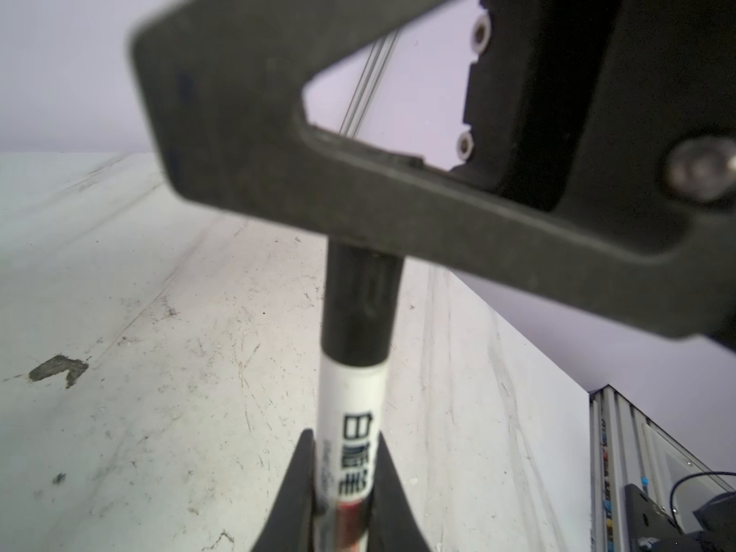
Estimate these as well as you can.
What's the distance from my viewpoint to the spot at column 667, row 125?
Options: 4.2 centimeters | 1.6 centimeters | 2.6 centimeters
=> 4.2 centimeters
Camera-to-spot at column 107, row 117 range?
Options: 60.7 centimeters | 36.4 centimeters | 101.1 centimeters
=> 36.4 centimeters
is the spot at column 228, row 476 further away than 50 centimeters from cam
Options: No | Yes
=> No
